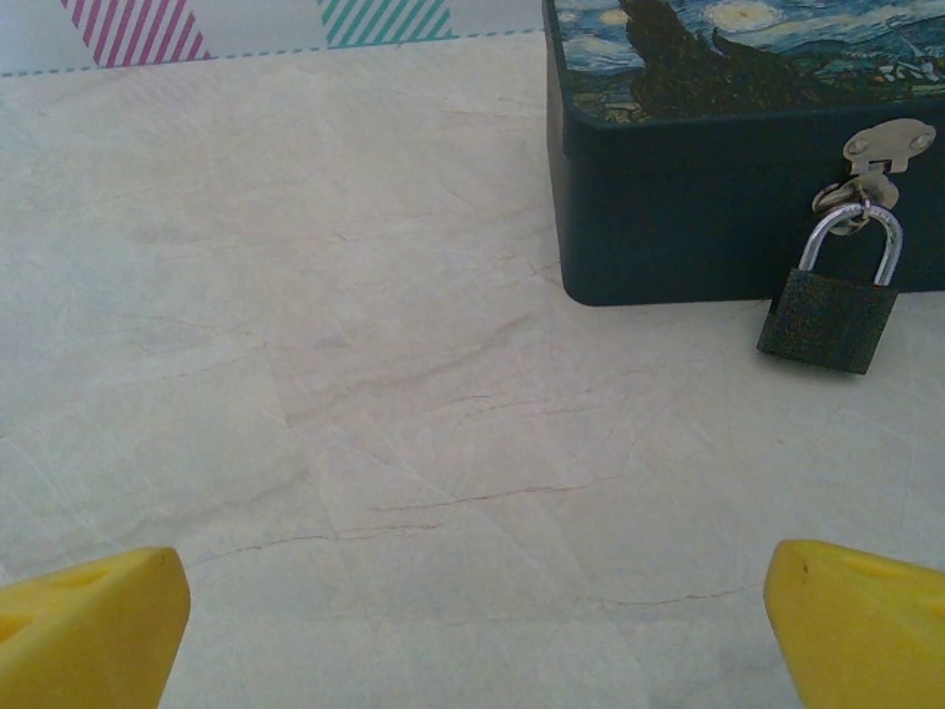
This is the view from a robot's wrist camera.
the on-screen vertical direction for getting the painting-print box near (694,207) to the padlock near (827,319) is down
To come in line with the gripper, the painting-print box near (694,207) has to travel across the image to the left.
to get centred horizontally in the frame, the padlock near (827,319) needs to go left.
